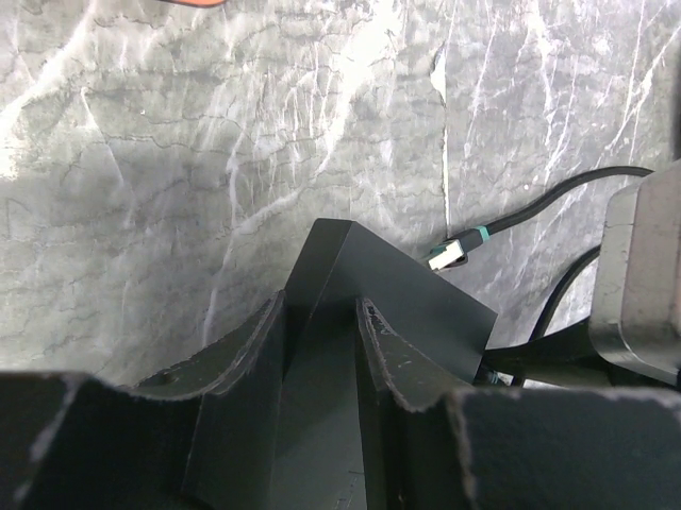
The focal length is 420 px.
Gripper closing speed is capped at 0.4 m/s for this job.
### Can you tell how far the surface at (109, 47) is from the camera (cm)? Digits only.
12.1

### How far is the surface at (283, 421) from me, looking through this camera (cm)? Digits only.
13.2

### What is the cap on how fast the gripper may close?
0.4 m/s

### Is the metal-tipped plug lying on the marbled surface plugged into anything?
No, its metal end is exposed and not plugged in.

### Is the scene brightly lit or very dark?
Brightly lit

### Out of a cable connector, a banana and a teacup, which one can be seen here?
Connector

